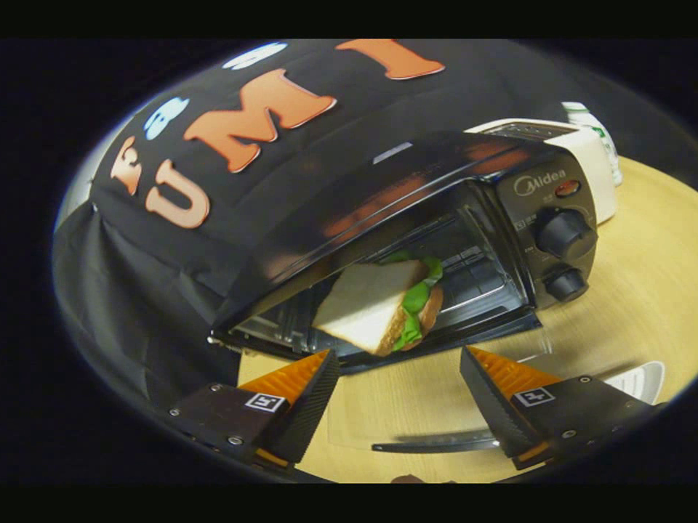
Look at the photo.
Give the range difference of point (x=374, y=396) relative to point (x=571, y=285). 146 mm farther.
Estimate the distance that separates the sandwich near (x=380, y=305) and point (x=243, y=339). About 167 mm, straight-line.
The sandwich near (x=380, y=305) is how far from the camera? Looks like 208 mm.
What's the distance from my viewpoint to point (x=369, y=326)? It's roughly 204 mm from the lens.
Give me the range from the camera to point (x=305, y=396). Depth: 90 mm.
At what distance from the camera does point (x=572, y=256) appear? Its depth is about 76 mm.
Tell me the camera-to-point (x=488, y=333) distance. Roughly 186 mm from the viewpoint.
